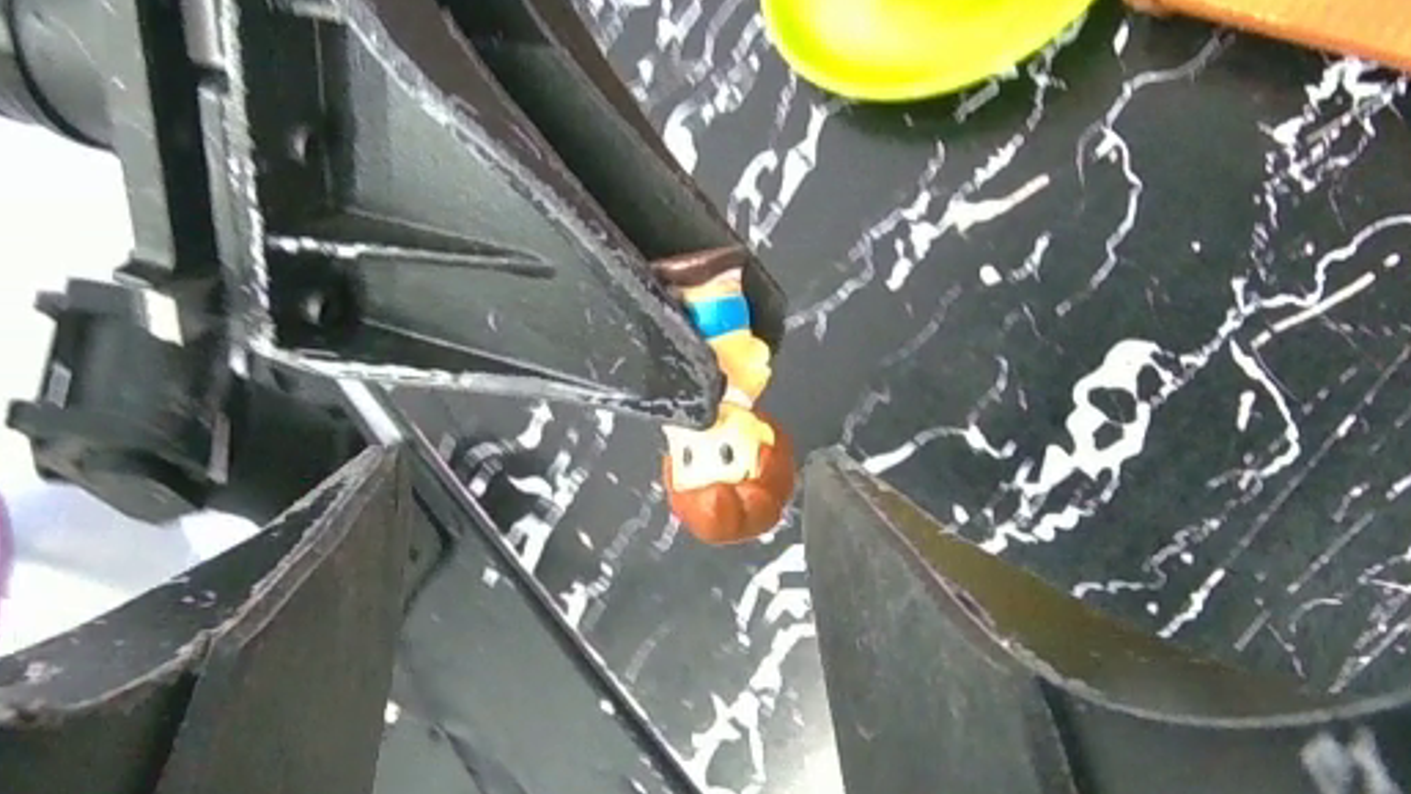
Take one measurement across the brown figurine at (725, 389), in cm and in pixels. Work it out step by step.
Physical span ≈ 4.8 cm
Endpoints: (720, 251), (731, 542)
Span in the image = √((731 - 720)² + (542 - 251)²) = 291 px
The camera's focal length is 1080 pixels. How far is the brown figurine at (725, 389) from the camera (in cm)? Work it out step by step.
Distance = focal length × physical span / span in the image = 1080 × 4.8 / 291 = 17.8 cm
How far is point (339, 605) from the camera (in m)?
0.11
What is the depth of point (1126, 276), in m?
0.34
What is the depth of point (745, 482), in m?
0.18
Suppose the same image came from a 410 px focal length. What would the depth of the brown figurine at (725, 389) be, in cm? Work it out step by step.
Distance = focal length × physical span / span in the image = 410 × 4.8 / 291 = 6.8 cm
